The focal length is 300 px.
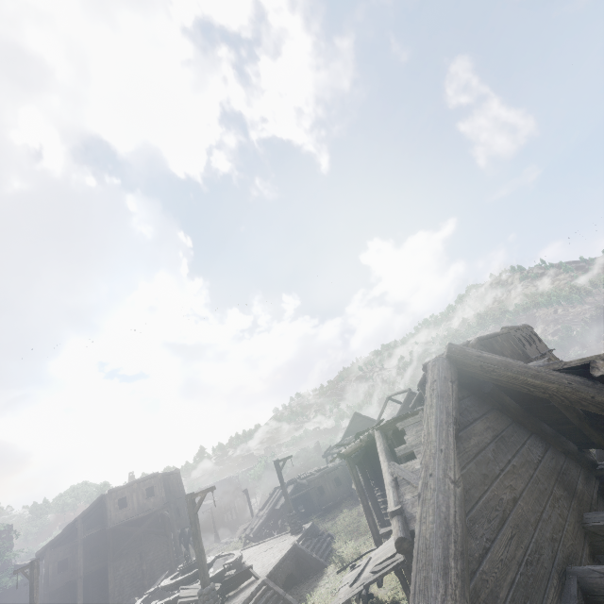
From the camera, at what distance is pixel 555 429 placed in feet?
20.9

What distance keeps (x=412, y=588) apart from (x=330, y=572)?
18811 millimetres

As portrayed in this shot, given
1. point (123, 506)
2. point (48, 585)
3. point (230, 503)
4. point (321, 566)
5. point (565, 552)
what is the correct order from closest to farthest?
point (565, 552), point (321, 566), point (48, 585), point (123, 506), point (230, 503)

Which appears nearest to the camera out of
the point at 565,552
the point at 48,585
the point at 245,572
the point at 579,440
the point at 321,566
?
the point at 565,552

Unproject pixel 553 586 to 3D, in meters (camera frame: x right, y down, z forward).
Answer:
(3.00, 3.39, 3.60)

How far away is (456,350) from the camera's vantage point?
491 cm

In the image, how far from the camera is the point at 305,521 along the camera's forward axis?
97.5 ft

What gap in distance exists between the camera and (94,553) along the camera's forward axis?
32.2 metres

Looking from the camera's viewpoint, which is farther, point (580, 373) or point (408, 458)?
point (408, 458)

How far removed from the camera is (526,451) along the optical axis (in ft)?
17.1

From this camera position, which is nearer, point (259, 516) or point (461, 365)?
point (461, 365)

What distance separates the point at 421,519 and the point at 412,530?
29.5 feet

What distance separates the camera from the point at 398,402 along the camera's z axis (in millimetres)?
44656

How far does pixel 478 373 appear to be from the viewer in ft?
15.7

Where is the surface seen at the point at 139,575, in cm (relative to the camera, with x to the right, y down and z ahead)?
(-1493, 2505, 2769)

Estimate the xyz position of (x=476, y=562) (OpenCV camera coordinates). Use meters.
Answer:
(1.78, 2.67, 3.09)

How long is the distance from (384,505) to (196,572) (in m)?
11.3

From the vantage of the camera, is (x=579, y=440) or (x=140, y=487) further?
(x=140, y=487)

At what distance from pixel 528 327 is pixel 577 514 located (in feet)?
98.4

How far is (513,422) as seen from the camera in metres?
5.61

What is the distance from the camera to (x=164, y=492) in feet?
99.8

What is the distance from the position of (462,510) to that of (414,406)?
104 ft

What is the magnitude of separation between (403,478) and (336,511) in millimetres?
22281
